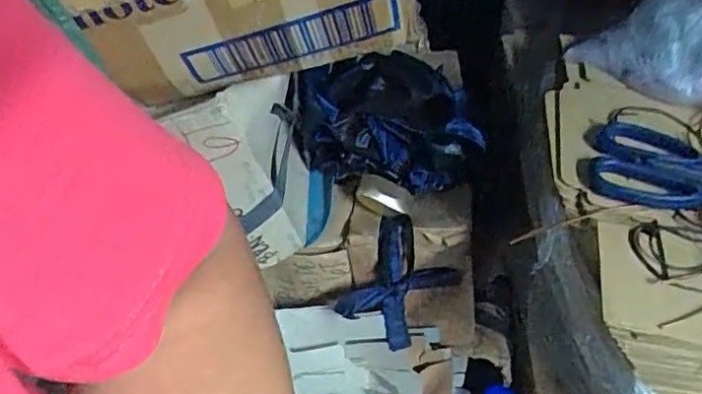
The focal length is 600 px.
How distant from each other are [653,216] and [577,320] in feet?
0.278

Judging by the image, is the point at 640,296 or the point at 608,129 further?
the point at 608,129

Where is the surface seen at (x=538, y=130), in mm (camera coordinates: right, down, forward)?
(152, -54, 486)

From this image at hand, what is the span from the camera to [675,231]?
1.249 feet

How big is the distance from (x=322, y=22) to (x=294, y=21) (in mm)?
20

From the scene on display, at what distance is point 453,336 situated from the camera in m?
0.599

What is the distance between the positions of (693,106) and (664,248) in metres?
0.168

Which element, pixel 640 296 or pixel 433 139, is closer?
pixel 640 296

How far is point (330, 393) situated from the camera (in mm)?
570

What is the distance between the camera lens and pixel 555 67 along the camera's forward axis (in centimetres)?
54.9

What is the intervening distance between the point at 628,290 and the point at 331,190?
283 mm

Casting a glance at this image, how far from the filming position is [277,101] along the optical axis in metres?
0.472

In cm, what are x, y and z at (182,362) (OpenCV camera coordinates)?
(-6.3, 6.3, 22.7)

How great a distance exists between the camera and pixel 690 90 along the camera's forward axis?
463 millimetres

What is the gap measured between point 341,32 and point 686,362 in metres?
0.305

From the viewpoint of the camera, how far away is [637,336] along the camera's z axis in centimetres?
33.6

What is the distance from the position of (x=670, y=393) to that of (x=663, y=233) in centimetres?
9.8

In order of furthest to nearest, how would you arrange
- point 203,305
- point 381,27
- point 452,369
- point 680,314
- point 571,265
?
point 452,369 → point 381,27 → point 571,265 → point 680,314 → point 203,305

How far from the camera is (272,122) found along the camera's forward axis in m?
0.483

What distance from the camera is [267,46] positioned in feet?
1.446

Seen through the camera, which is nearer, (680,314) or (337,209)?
(680,314)

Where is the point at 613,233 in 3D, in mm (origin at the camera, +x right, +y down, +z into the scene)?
(170, 24, 390)

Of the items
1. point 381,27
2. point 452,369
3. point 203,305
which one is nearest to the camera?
point 203,305
